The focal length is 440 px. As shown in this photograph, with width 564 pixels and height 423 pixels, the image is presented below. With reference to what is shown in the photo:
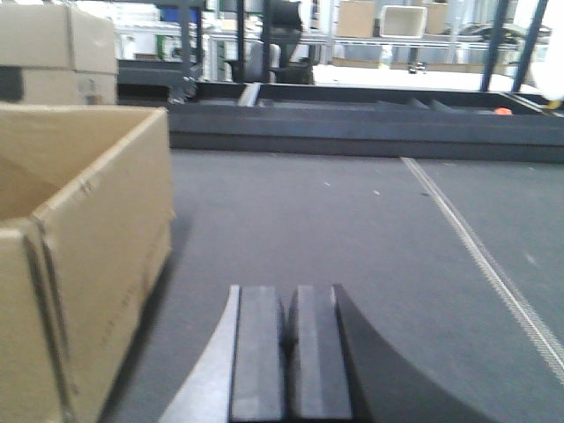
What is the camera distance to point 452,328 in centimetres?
47.9

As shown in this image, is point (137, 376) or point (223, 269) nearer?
point (137, 376)

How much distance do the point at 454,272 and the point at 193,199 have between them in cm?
43.7

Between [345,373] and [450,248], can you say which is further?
[450,248]

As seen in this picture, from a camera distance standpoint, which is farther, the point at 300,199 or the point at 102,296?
the point at 300,199

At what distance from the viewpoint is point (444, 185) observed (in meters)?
0.84

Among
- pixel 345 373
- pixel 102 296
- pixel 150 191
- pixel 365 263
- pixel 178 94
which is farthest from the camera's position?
pixel 178 94

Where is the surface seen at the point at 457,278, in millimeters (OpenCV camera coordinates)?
(228, 106, 566)

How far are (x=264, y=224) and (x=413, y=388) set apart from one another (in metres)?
0.62

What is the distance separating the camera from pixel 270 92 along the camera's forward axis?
1.73 meters

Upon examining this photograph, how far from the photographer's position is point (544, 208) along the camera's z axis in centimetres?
76.2

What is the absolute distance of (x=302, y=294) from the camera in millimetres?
105

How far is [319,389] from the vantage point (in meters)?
0.08

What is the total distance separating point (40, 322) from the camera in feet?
0.85

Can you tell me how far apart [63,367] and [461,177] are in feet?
2.57

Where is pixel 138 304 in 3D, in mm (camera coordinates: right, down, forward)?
(-145, 109, 445)

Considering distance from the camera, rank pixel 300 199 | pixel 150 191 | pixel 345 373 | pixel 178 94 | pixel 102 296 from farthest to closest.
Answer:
pixel 178 94, pixel 300 199, pixel 150 191, pixel 102 296, pixel 345 373

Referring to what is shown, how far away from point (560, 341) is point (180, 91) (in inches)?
56.87

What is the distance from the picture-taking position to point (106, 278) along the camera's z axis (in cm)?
34.6

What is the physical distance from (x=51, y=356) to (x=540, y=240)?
26.16 inches

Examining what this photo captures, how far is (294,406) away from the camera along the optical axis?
0.08 meters

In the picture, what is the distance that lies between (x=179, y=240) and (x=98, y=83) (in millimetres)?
665

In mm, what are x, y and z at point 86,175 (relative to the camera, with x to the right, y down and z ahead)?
(-136, -15, 307)
